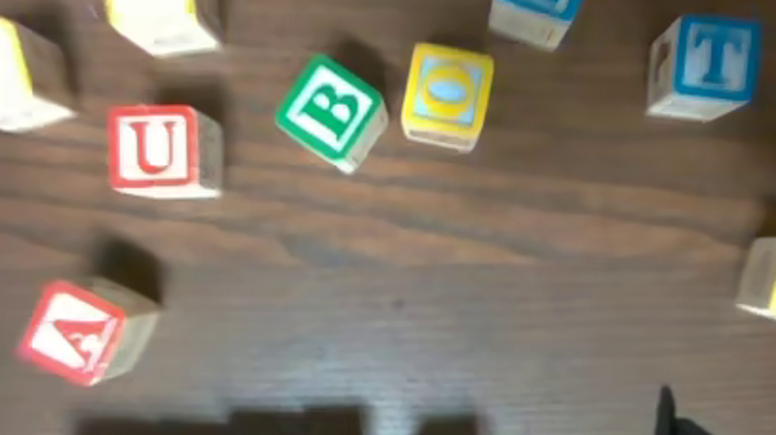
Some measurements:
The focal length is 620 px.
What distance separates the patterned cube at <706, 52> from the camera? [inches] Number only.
8.9
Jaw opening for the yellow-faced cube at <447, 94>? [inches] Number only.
1.2
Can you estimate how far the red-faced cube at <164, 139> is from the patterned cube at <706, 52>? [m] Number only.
0.200
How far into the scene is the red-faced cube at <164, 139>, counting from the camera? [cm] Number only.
22.2
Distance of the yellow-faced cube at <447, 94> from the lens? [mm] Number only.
224
